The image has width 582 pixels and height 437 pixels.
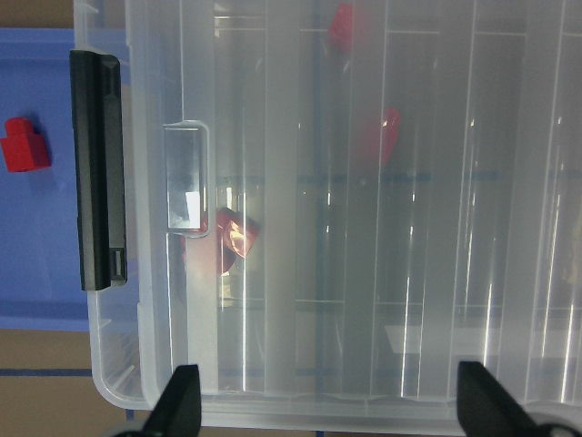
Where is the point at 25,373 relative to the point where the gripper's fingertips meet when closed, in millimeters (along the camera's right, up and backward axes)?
(-347, -134, -363)

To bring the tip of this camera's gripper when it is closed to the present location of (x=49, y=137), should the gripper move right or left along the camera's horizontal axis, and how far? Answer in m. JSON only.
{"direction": "left", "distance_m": 0.292}

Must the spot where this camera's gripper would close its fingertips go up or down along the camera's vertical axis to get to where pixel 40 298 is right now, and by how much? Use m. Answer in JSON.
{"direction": "down", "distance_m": 0.037}

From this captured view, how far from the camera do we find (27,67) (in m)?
0.471

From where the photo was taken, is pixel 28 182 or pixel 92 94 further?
pixel 28 182

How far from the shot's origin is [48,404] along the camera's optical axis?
0.529 metres

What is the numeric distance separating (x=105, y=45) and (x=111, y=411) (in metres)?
0.434

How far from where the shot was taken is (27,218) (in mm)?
496

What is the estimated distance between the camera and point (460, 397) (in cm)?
14.4

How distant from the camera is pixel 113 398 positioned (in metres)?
0.335

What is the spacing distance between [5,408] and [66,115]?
37.8 centimetres

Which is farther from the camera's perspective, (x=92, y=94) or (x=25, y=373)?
(x=25, y=373)

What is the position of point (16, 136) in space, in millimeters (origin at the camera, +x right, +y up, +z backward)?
(-300, 91, -456)

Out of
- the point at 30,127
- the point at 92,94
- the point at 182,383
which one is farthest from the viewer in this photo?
the point at 30,127

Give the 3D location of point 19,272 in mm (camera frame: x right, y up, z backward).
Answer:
(-329, -63, -506)

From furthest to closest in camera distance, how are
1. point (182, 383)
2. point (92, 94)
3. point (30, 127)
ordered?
point (30, 127), point (92, 94), point (182, 383)

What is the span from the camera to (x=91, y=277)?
319mm

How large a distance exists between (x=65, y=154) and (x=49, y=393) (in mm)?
299

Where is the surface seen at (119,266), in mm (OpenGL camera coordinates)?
(-136, -36, -330)

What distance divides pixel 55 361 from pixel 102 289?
0.271 m

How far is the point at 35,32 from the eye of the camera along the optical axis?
1.446ft

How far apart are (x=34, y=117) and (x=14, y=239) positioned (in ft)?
0.479

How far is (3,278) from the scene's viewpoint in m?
0.507

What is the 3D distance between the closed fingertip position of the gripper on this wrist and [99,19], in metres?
0.303

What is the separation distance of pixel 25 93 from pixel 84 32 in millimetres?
232

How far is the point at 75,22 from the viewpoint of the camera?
0.302 metres
